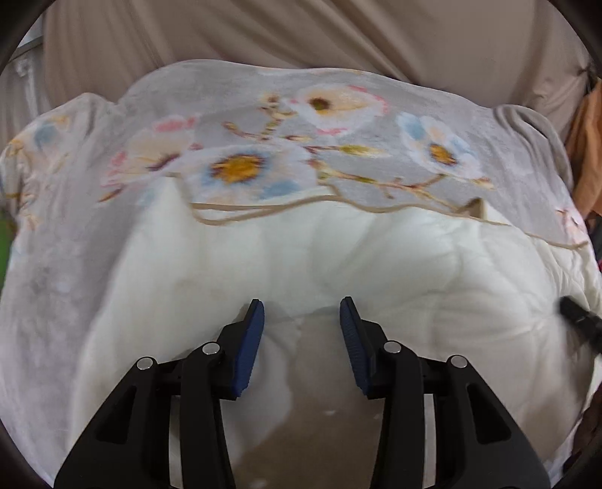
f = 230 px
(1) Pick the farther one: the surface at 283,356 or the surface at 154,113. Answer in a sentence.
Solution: Of the surface at 283,356 and the surface at 154,113, the camera is farther from the surface at 154,113.
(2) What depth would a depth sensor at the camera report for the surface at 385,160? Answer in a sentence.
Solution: The image puts the surface at 385,160 at a depth of 11.3 in.
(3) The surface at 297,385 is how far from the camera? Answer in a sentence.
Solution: The surface at 297,385 lies at roughly 4.1 in from the camera.
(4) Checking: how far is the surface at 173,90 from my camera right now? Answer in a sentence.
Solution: Measured from the camera, the surface at 173,90 is 13.5 in away.
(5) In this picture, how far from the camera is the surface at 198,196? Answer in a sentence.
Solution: Relative to the camera, the surface at 198,196 sits at a depth of 9.3 in.
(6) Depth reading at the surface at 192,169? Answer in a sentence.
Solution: From the lens, the surface at 192,169 is about 10.4 in away.
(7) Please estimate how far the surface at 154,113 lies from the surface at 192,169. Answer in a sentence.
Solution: As the crow flies, the surface at 154,113 to the surface at 192,169 is 8.6 in.
